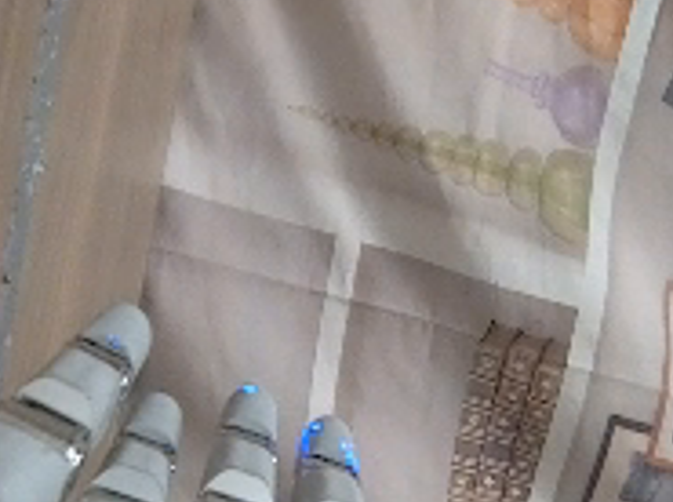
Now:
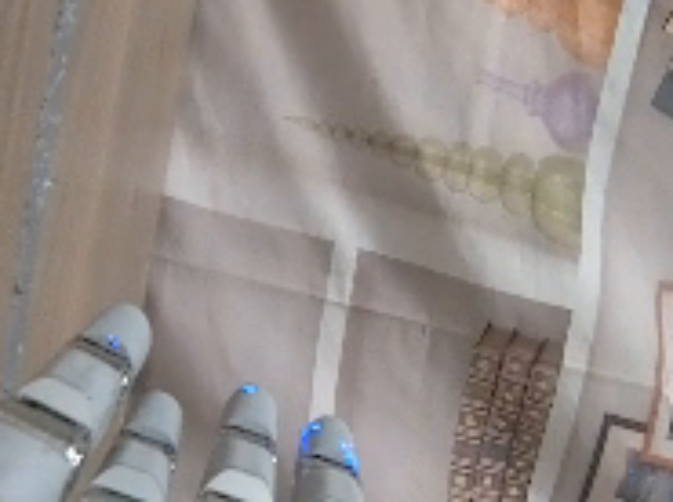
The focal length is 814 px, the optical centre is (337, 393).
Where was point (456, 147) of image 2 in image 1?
[462, 140]
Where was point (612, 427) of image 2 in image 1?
[617, 428]
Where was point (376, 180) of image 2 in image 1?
[380, 172]
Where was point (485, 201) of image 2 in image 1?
[491, 196]
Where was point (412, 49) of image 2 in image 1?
[419, 38]
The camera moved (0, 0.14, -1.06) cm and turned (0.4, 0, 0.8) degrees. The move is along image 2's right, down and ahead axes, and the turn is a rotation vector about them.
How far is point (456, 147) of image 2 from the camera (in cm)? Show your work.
In image 1: (462, 140)
Lens distortion: small, but non-square pixels can throw off triangulation
Depth ≈ 52.3 cm
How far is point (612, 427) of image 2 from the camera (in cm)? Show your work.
In image 1: (617, 428)
Lens distortion: small
Without the rotation = (617, 428) rotated by (-0.4, 0, -0.8) degrees = (618, 430)
Disparity in x = 618 − 612 = 6 px, too small to triangulate
Depth ≈ 55.0 cm
